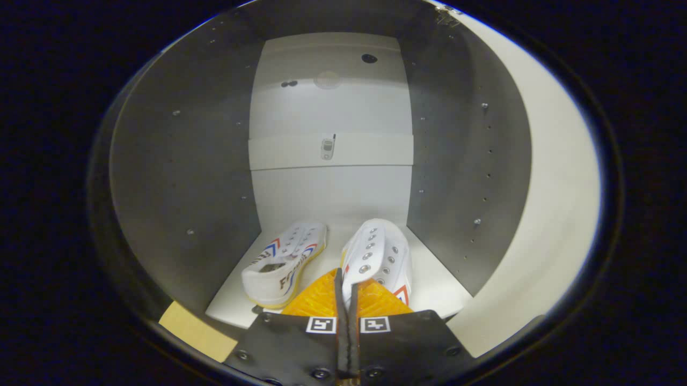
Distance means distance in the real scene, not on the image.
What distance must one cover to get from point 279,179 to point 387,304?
0.32 metres

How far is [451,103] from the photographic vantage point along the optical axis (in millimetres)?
183

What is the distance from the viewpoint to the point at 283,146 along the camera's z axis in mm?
313

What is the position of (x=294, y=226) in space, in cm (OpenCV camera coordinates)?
(-10.1, 5.7, 31.9)

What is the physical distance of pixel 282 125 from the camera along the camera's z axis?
11.85 inches

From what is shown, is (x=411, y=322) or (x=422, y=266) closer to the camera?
(x=411, y=322)

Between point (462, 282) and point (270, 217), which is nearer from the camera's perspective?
point (462, 282)

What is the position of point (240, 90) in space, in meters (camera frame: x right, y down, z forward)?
(-0.204, -0.237, 0.221)

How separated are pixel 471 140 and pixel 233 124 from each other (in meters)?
0.36

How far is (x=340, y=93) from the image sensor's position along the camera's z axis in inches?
11.56

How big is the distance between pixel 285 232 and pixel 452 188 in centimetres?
27.9

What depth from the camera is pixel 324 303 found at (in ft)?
0.29

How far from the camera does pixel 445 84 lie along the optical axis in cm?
17.8

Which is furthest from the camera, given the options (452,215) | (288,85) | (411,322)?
(288,85)

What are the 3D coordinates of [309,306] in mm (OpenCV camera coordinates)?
(-22, 72, 83)

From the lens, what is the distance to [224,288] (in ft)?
0.56

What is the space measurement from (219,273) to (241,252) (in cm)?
7.4

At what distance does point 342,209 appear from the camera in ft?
1.18

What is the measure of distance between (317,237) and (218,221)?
0.519 ft

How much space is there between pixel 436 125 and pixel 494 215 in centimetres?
18.3

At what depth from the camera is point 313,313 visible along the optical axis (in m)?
0.08

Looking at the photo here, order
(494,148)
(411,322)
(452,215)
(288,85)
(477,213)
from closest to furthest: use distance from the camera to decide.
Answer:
(411,322), (494,148), (477,213), (452,215), (288,85)

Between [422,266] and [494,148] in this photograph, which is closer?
[494,148]
